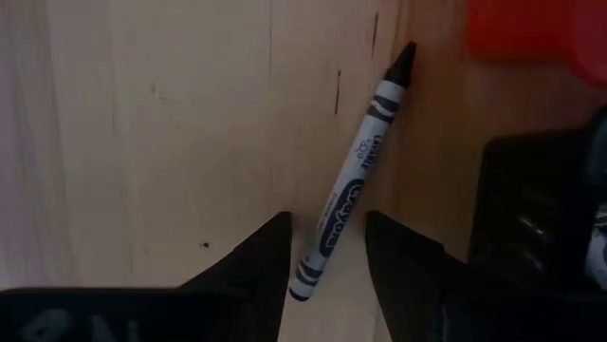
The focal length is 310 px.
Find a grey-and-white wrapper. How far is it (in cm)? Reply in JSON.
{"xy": [360, 161], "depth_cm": 9.4}
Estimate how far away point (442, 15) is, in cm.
8.8
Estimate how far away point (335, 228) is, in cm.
9.9
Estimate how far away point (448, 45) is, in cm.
9.0
